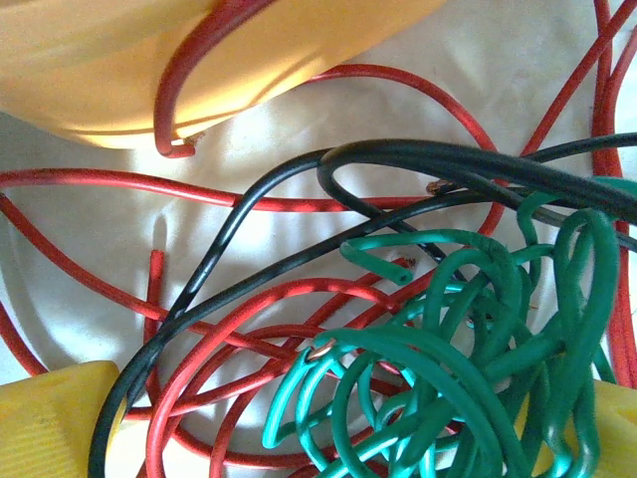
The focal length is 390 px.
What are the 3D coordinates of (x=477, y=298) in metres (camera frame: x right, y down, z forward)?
(0.033, 0.011, 0.078)

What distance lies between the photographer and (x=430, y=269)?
107mm

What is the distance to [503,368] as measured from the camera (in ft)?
0.21

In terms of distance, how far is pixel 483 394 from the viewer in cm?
6.0

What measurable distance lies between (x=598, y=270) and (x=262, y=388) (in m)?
0.08

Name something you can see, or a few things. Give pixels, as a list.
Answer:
- tangled cables (448,156)

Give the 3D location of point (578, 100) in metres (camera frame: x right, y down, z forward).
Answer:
(0.080, -0.043, 0.116)

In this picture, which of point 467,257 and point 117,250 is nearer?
point 467,257

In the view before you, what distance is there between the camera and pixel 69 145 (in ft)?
0.34

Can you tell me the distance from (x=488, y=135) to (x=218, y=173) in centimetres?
7.8

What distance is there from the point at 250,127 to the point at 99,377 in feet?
0.24

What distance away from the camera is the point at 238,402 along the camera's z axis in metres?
0.10

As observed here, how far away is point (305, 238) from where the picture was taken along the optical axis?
107 mm

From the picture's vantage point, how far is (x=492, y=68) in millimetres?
115

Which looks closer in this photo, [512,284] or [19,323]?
[512,284]

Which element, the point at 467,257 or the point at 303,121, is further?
the point at 303,121

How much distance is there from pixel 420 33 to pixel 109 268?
0.361ft

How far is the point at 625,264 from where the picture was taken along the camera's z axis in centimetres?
11.0
